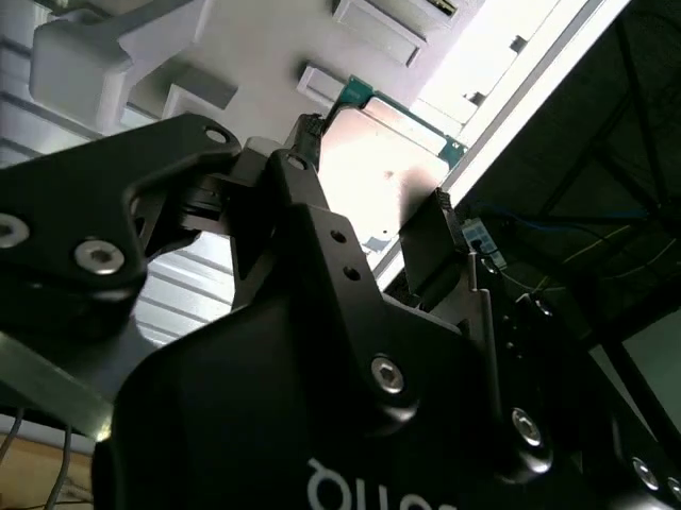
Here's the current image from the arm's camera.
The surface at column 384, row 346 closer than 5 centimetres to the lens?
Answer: no
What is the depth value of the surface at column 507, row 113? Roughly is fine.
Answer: 0.29 metres
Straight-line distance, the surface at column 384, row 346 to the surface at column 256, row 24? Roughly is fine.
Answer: 0.25 metres
